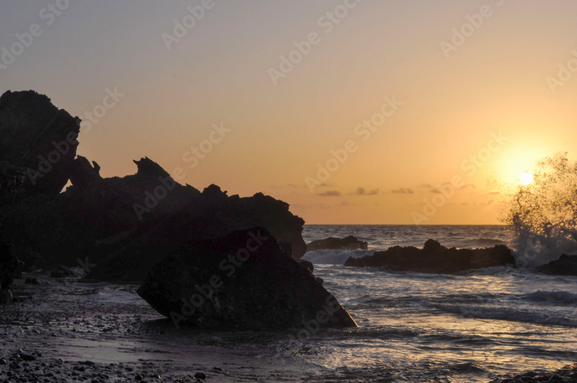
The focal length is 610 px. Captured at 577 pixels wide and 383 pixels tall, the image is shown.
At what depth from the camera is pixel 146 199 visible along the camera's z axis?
118ft

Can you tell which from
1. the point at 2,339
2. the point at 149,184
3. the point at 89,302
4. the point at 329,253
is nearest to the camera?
the point at 2,339

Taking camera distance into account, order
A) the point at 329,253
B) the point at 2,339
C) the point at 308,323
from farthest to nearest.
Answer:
the point at 329,253, the point at 308,323, the point at 2,339

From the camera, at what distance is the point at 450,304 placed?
19060 mm

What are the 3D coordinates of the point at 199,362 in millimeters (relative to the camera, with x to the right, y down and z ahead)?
(-1377, 2638, 9422)

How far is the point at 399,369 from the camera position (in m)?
9.65

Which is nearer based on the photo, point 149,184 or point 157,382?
point 157,382

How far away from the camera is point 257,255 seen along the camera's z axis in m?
13.8

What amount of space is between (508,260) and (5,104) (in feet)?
103

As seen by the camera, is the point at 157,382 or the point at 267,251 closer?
the point at 157,382

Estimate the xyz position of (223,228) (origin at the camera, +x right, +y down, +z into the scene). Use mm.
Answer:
(-2839, 1594, 26225)

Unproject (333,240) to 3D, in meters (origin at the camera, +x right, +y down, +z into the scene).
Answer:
(5.16, 5.67, 70.43)

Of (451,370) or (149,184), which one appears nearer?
(451,370)

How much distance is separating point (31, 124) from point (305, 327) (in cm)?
2657

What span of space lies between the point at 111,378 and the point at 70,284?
16.4 meters

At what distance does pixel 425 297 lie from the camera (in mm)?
21531

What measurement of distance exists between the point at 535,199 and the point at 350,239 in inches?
1291

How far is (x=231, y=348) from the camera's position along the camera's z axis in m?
11.1

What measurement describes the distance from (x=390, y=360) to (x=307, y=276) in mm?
4068

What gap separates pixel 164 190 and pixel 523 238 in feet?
74.0

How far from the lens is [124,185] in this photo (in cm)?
3625

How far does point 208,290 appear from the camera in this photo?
13337mm

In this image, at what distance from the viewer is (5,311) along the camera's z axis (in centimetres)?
1290
